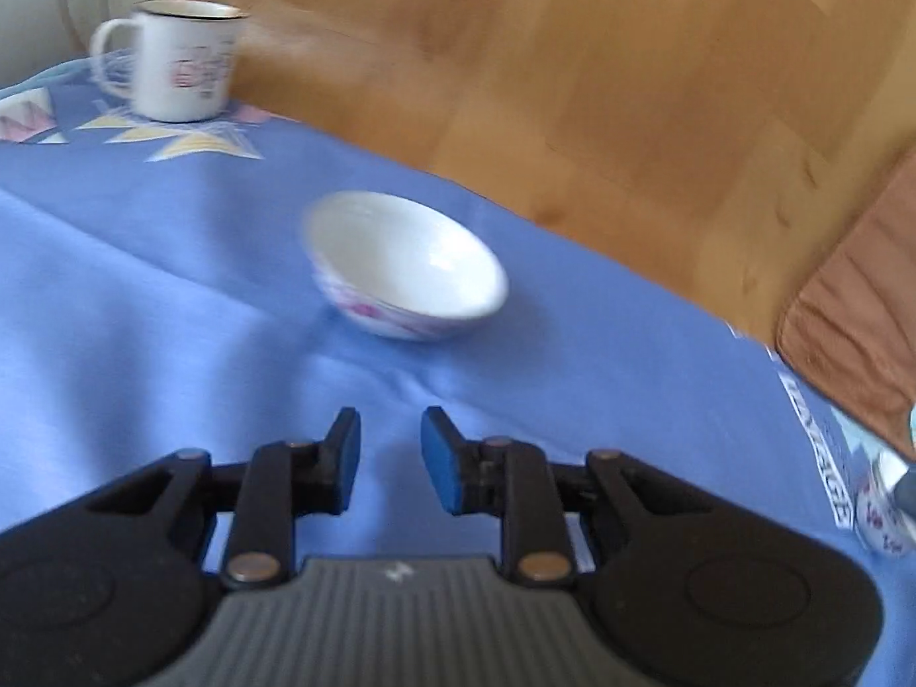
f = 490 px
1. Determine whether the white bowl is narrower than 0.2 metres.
yes
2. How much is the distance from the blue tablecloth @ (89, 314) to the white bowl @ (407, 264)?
Around 0.153 metres, point to point.
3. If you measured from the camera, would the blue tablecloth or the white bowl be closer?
the blue tablecloth
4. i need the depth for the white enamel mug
Estimated at 0.297 metres.
